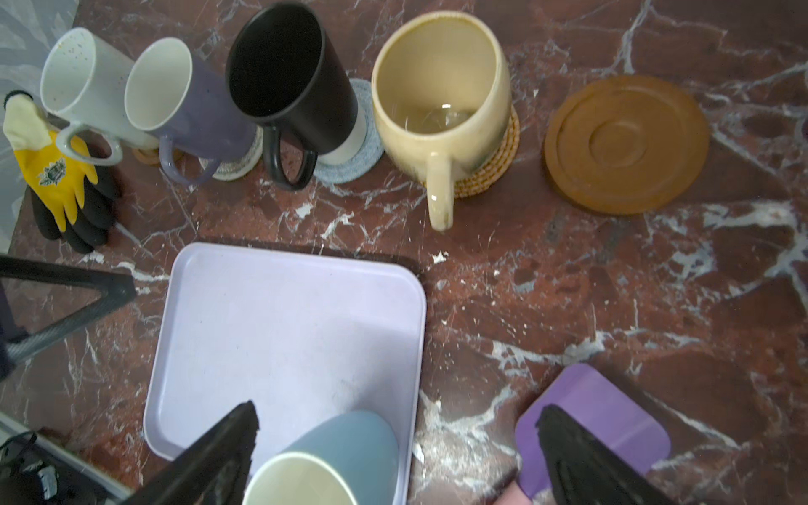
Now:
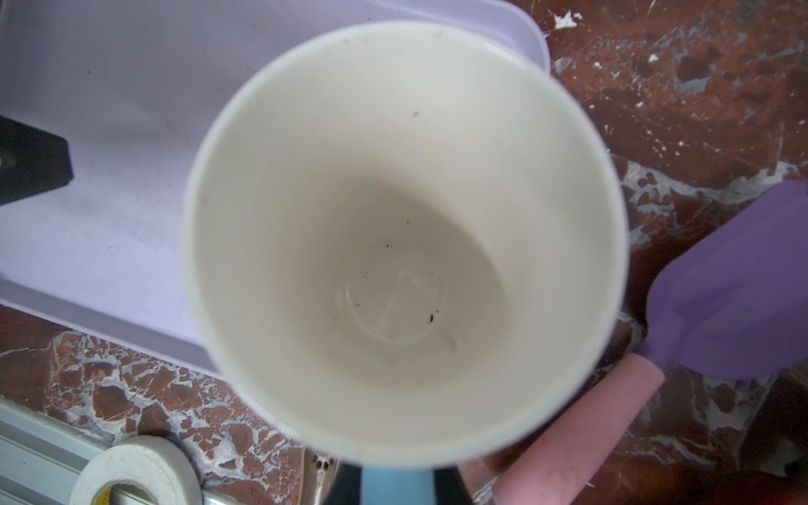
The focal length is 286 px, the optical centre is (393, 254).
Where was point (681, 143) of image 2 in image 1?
[525, 325]
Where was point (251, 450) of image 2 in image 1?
out of view
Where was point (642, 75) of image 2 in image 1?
[491, 284]
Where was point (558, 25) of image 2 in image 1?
[435, 261]
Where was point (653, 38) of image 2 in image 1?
[494, 260]
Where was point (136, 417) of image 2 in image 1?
out of view
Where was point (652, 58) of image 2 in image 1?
[495, 273]
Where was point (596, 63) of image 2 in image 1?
[461, 280]
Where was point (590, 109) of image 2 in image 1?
[462, 310]
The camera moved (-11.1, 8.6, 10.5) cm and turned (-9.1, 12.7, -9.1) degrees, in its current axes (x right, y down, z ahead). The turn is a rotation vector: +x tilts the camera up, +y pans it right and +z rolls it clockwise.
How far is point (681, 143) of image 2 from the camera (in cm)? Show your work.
In image 1: (525, 325)
Lens distortion: small
Corrected for the turn = (525, 325) rotated by (9.1, -12.7, 9.1) degrees = (444, 288)
Shift in x = 444 - 681 = -237 px
Pixels from centre = 444 - 393 = 51 px
Depth = (focal length × move right - pixels from centre × move ahead) / shift = (286 × (-11.1) - 51 × 10.5) / (-237) = (-3174.6 - 535.5) / (-237) = -3710.1 / (-237) = 15.7 cm
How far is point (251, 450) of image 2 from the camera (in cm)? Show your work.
In image 1: out of view, so can't triangulate
Depth ≈ 16.9 cm
